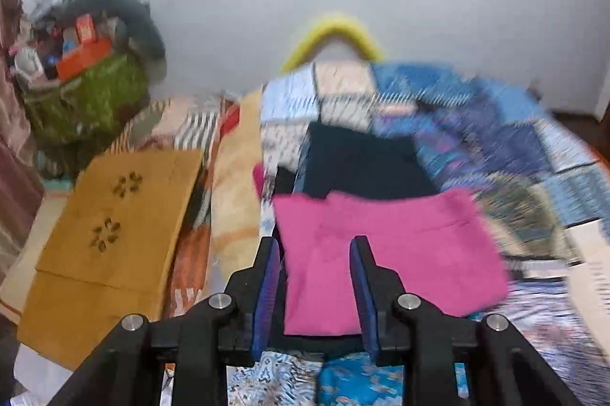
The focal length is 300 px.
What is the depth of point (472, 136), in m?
0.553
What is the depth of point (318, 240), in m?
0.326
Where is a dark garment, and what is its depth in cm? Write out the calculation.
Position in the image: (352, 162)
Edge pixels: (306, 159), (425, 171)
Size in pixels = √((425 - 306)² + (171 - 159)²) = 120 px
True size ≈ 17.4 cm
Depth = focal length · true size / size in pixels = 300 · 17.4 / 120 = 43.5 cm
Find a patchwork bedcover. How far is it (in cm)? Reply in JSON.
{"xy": [550, 183], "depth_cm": 43.9}
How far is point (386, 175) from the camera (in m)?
0.406
